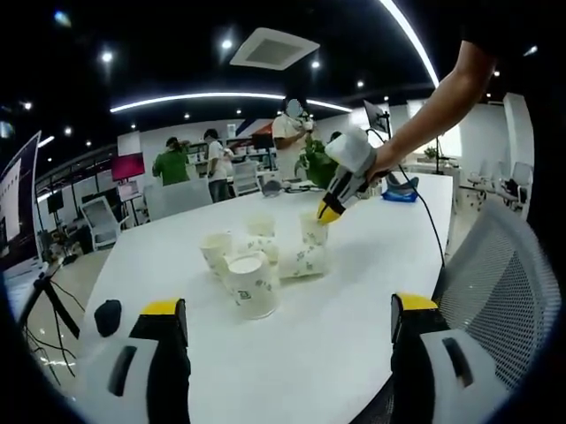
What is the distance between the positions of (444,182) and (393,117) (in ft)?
16.81

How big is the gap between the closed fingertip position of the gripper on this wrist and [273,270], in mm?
276

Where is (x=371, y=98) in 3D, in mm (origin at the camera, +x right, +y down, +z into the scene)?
(2628, -3499, 4596)

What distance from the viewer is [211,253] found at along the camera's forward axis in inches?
13.06

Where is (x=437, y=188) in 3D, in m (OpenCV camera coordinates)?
(0.937, -0.141, 0.883)

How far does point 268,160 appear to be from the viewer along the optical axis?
473.0cm

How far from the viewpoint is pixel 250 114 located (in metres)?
5.65

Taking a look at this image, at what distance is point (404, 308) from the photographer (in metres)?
0.08

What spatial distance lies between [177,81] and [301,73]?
8.497 feet

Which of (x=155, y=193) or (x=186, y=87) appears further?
(x=186, y=87)

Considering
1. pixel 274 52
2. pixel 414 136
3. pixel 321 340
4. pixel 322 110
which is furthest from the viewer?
pixel 322 110

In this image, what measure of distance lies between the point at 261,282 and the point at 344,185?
25.0 cm

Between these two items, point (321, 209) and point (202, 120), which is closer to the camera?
point (321, 209)

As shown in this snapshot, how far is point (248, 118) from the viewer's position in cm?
581.0

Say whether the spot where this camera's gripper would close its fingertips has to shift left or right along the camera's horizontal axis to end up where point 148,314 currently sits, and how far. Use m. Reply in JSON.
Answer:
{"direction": "left", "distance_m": 0.064}

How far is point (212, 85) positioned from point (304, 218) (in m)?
4.07

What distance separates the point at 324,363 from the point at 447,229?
0.52 m

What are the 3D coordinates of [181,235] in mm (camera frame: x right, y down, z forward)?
(-423, 97, 661)

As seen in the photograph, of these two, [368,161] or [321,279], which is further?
[321,279]

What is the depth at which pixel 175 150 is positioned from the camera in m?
2.07

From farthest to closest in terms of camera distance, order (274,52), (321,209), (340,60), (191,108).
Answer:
1. (191,108)
2. (340,60)
3. (274,52)
4. (321,209)

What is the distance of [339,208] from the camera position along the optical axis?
14.02 inches

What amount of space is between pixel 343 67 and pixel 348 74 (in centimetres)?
39.2

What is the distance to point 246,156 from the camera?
18.129 ft

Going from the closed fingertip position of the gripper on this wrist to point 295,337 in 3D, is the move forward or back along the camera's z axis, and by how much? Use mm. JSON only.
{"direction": "forward", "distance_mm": 89}

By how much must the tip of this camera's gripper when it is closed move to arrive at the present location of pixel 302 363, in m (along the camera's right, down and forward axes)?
(0.021, 0.136, 0.047)

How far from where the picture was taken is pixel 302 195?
107.9cm
